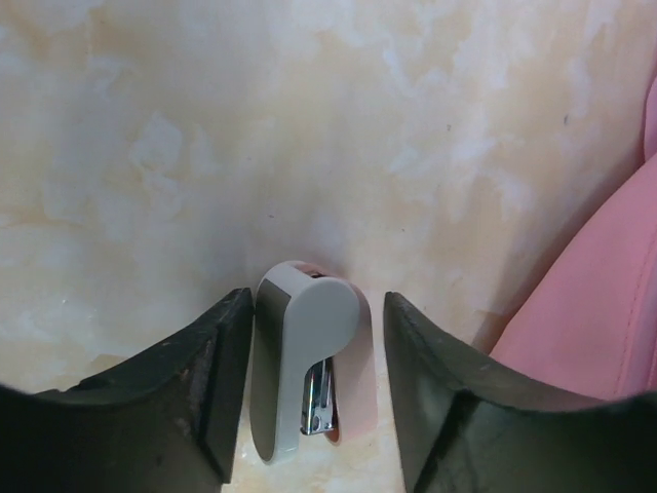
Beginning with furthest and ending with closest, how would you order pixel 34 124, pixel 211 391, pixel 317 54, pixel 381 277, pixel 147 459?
pixel 381 277 > pixel 317 54 > pixel 34 124 > pixel 211 391 > pixel 147 459

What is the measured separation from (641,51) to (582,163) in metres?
0.061

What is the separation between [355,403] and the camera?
0.479 feet

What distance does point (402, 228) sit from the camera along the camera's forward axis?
173 millimetres

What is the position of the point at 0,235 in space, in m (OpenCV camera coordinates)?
(-0.093, -0.003, 0.121)

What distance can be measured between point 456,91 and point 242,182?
91 millimetres

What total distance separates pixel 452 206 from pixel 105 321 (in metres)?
0.134

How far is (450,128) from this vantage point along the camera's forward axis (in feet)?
0.573

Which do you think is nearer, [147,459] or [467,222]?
[147,459]

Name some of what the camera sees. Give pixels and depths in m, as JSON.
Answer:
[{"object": "table", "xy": [77, 154], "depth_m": 0.126}, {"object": "bag", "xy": [652, 288], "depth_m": 0.154}, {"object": "small grey-and-white stapler", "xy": [298, 359], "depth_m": 0.132}]

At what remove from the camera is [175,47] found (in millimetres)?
132

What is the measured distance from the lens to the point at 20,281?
0.408 ft

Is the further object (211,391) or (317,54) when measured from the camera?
(317,54)

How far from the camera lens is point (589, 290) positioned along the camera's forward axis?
171mm

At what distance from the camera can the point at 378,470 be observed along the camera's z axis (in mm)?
187

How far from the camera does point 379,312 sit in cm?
17.5

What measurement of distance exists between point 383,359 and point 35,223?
131 mm

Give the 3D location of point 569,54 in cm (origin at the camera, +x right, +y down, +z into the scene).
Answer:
(10.4, -8.3, 19.3)
